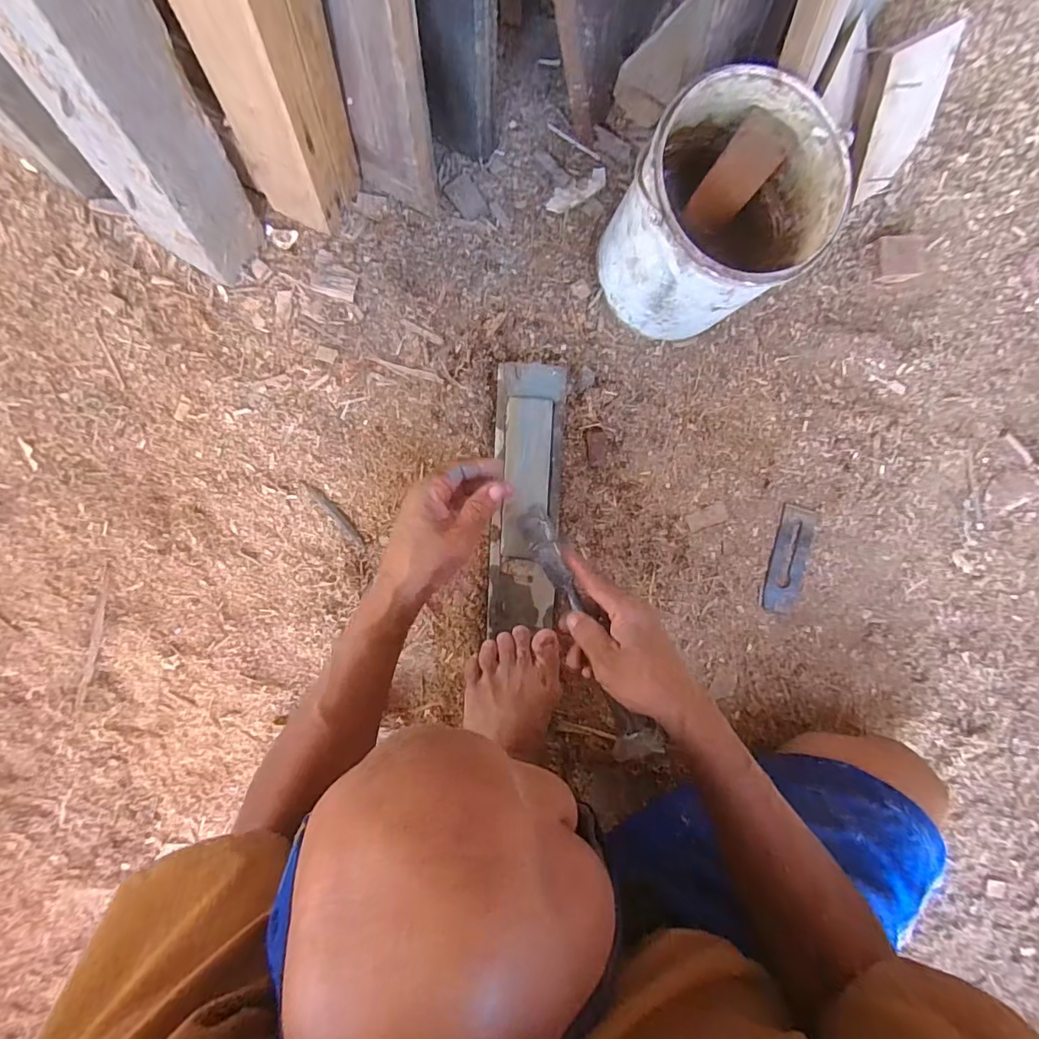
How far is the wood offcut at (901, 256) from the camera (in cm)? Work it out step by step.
Edge pixels: (876, 259), (926, 259)
Real size ≈ 6.3 cm
Size in the image = 926 - 876 = 50 px
Focal length ≈ 500 px
Depth = focal length · real size / size in the image = 500 · 6.3 / 50 = 63.0 cm
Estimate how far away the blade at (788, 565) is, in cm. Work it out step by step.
Edge pixels: (802, 507), (775, 613)
Real size ≈ 13.9 cm
Size in the image = √((802 - 775)² + (613 - 507)²) = 109 px
Depth = focal length · real size / size in the image = 500 · 13.9 / 109 = 63.8 cm
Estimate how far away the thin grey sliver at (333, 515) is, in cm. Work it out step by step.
Edge pixels: (306, 483), (364, 549)
Real size ≈ 10.3 cm
Size in the image = √((364 - 306)² + (549 - 483)²) = 88 px
Depth = focal length · real size / size in the image = 500 · 10.3 / 88 = 58.5 cm
